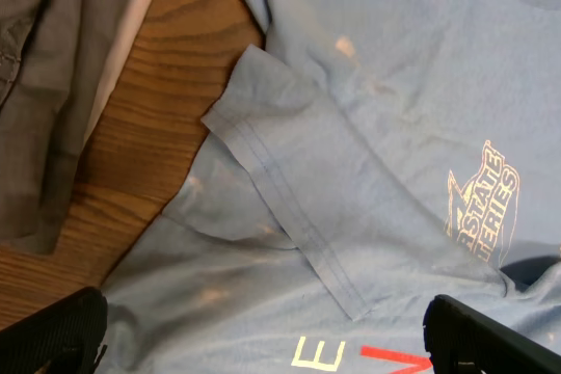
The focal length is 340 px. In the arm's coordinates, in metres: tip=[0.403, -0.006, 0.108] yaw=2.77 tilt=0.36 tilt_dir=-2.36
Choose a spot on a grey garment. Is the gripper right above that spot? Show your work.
Grey garment: pixel (11, 207)
Going straight down, the gripper lands at: (238, 218)
Error right in the image ≈ -0.092 m
Error up in the image ≈ 0.021 m
Image right, in the arm's axes = (cos(yaw), sin(yaw)) = (cos(2.77), sin(2.77)) = (-0.932, 0.363)
Image up, in the arm's axes = (-sin(yaw), cos(yaw)) = (-0.363, -0.932)
Move = error right * image right + error up * image up = -0.092 * (-0.932, 0.363) + 0.021 * (-0.363, -0.932) = (0.078, -0.053) m
New position = tip + move = (0.403, -0.006) + (0.078, -0.053) = (0.481, -0.059) m
Distance to move = sqrt(0.078^2 + (-0.053)^2) = 0.094 m
Lined up (within 0.02 m)? 0.094 >= 0.02, so no
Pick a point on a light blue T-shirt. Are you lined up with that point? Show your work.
Light blue T-shirt: pixel (390, 188)
Going straight down, the gripper lands at: (238, 218)
Error right in the image ≈ 0.098 m
Error up in the image ≈ 0.018 m
Image right, in the arm's axes = (cos(yaw), sin(yaw)) = (cos(2.77), sin(2.77)) = (-0.932, 0.363)
Image up, in the arm's axes = (-sin(yaw), cos(yaw)) = (-0.363, -0.932)
Move = error right * image right + error up * image up = 0.098 * (-0.932, 0.363) + 0.018 * (-0.363, -0.932) = (-0.098, 0.019) m
New position = tip + move = (0.403, -0.006) + (-0.098, 0.019) = (0.305, 0.013) m
Distance to move = sqrt((-0.098)^2 + 0.019^2) = 0.100 m
Lined up (within 0.02 m)? 0.100 >= 0.02, so no
